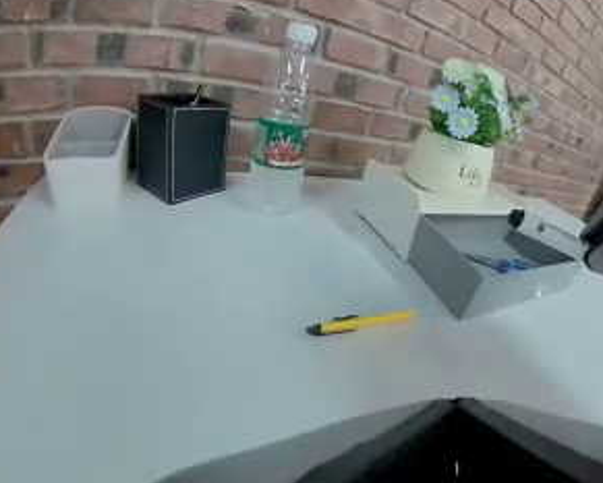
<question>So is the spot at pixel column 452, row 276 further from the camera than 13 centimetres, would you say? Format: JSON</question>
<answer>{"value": true}</answer>
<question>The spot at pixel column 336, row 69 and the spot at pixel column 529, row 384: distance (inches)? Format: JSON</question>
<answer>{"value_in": 21.3}</answer>
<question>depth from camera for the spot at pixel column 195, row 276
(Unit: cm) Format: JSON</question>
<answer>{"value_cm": 30.8}</answer>
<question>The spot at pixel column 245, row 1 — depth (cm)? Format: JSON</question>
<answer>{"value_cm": 42.3}</answer>
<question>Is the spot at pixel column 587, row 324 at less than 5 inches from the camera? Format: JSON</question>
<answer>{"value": false}</answer>
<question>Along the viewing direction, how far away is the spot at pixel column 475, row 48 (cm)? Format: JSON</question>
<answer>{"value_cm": 52.8}</answer>
